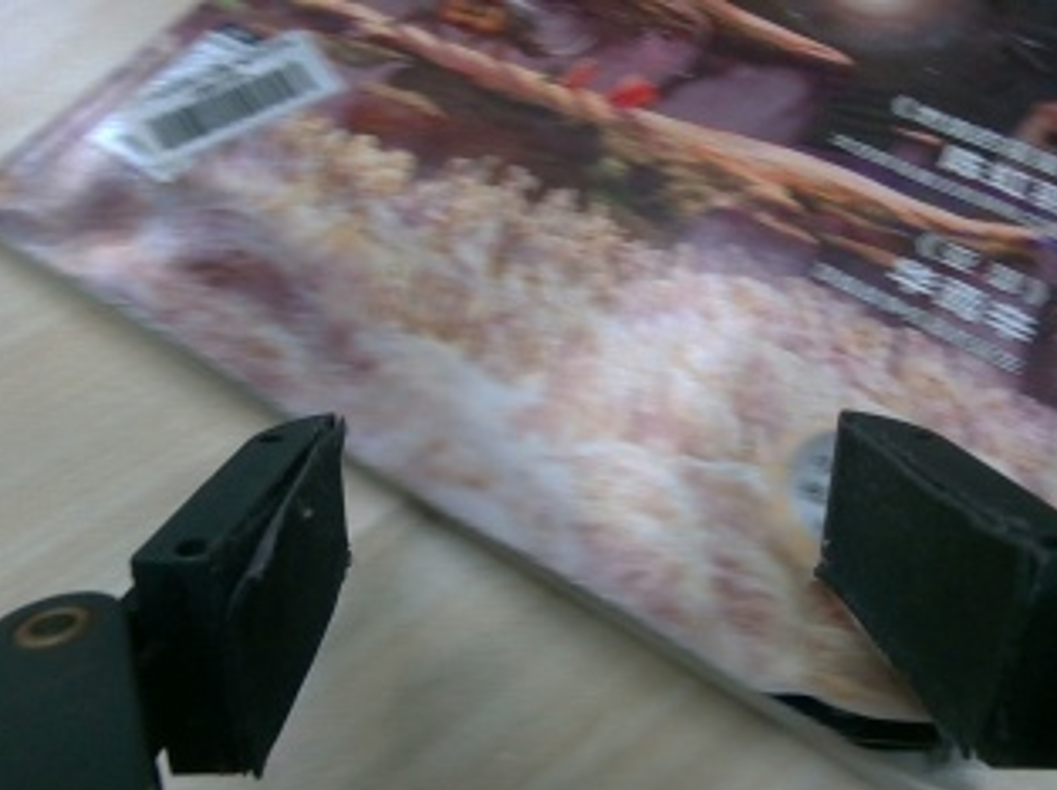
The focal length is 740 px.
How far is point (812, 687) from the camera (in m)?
0.111
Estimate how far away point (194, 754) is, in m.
0.067
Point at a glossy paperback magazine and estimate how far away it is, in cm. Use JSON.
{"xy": [582, 238], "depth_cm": 14.0}
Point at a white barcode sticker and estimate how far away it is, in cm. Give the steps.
Location: (238, 82)
Edges: (110, 148), (313, 42)
Size in pixels = √((313 - 110)² + (148 - 42)²) = 229 px
Actual size ≈ 4.9 cm
Distance = focal length × actual size / size in pixels = 740 × 4.9 / 229 = 15.8 cm
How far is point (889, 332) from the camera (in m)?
0.131
